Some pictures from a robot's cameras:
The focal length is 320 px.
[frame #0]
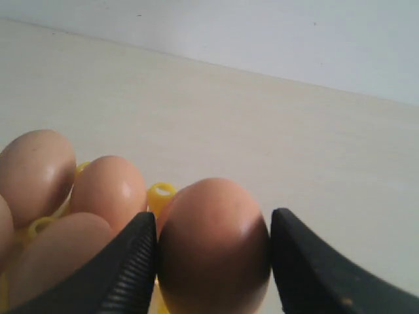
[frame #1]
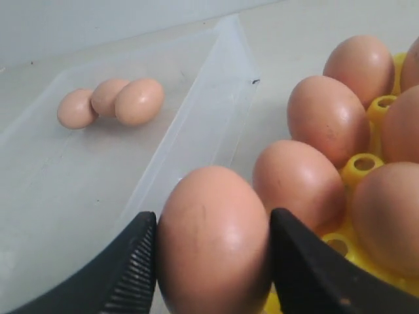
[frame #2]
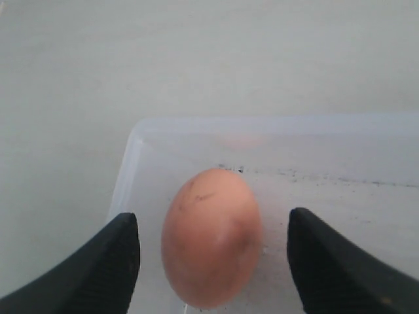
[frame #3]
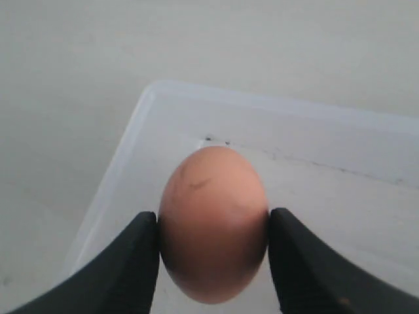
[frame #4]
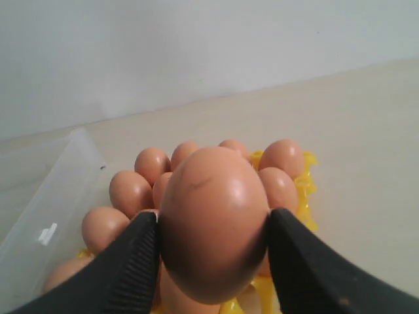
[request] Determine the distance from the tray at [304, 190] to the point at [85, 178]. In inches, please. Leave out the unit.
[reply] 11.4
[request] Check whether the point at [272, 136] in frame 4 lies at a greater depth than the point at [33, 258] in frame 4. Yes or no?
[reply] yes
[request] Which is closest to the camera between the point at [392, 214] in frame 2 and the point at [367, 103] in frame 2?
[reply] point at [392, 214] in frame 2
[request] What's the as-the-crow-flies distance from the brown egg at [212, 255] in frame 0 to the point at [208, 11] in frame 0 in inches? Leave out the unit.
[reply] 13.3
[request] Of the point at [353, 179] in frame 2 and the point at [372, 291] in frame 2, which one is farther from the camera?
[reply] point at [353, 179] in frame 2
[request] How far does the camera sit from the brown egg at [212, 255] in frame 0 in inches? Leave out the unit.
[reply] 4.0
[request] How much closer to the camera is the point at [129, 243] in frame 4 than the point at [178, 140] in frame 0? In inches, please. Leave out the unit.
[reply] 8.4
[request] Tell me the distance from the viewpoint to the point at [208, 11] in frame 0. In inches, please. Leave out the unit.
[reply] 15.0
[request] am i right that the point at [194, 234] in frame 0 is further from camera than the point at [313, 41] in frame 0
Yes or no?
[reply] no
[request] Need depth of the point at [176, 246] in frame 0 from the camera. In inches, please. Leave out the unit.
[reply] 4.2
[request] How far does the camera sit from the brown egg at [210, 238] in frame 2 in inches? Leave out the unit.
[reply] 4.8
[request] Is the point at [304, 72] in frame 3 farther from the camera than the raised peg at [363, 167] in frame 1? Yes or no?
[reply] yes
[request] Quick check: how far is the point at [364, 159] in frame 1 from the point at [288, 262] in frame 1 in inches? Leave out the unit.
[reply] 3.6
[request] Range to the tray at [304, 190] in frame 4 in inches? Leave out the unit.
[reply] 11.3
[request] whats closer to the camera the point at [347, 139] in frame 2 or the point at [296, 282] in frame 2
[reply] point at [296, 282] in frame 2
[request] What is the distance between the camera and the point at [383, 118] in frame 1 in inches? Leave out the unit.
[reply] 6.4
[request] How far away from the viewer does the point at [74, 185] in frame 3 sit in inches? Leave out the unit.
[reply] 8.7
